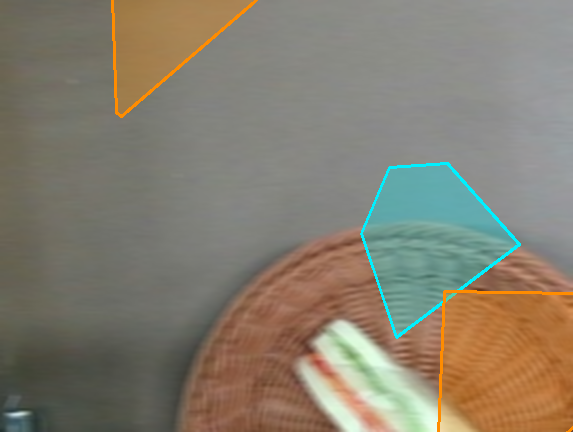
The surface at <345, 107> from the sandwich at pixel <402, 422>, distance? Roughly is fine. about 216 millimetres
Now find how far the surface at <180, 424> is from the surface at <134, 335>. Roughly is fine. about 82 millimetres
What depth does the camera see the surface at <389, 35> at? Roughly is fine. about 556 millimetres
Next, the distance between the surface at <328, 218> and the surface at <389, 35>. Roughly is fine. about 131 millimetres
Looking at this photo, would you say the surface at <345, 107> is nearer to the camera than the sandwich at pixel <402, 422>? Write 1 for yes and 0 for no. 0
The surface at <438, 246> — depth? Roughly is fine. about 506 millimetres
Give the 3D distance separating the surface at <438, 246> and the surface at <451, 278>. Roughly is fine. about 41 millimetres
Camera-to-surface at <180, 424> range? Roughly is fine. about 533 millimetres
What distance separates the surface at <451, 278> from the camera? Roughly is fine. about 538 millimetres
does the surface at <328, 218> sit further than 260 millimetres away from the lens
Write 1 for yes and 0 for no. 1
